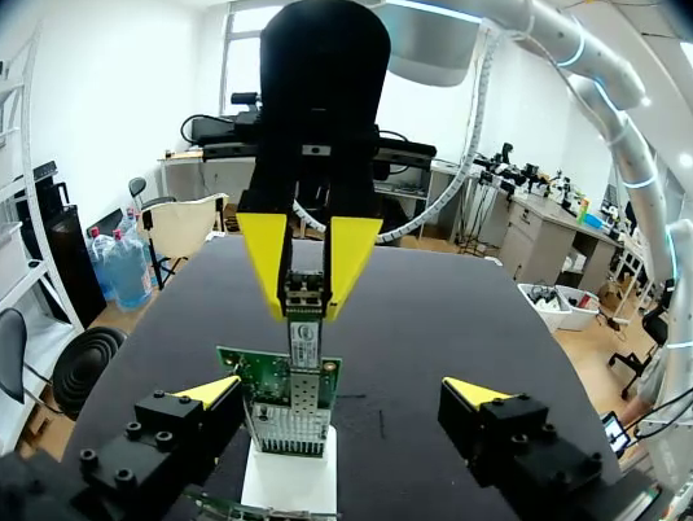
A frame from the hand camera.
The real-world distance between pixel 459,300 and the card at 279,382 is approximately 0.4 meters.
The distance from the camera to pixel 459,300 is 0.4 meters.
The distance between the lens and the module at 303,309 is 0.1 meters.
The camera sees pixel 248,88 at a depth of 2.5 meters.
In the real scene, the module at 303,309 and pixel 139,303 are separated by 1.8 meters, point to point.
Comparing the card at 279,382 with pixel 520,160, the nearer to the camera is the card at 279,382.
